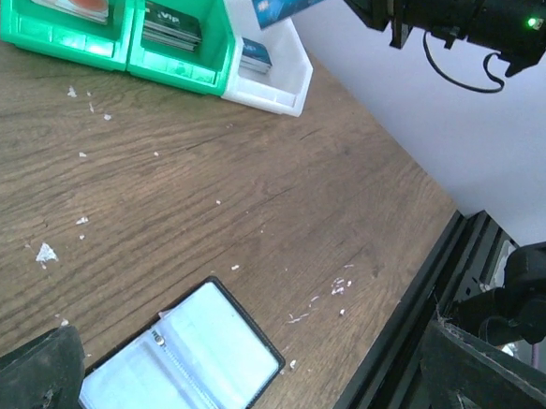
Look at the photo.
1. Operator question: how far should I jog the arm left/right and up/down to center on the card holder @ (193, 372)?
45 millimeters left, 161 millimeters down.
2. Compute the distance along the gripper's forward axis from the finger tips to the card holder @ (193, 372).
~136 millimeters.
